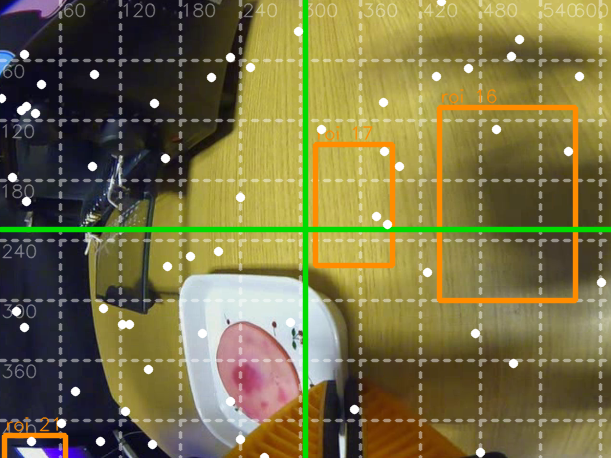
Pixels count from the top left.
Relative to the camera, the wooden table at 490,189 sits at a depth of 106 millimetres.
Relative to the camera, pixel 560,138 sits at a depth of 86 millimetres.
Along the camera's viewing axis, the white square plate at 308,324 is 155 millimetres out.
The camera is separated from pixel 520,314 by 94 millimetres.
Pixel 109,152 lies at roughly 182 millimetres from the camera.
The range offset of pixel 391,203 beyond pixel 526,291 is 41 millimetres.
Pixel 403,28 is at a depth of 131 millimetres.
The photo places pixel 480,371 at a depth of 101 millimetres.
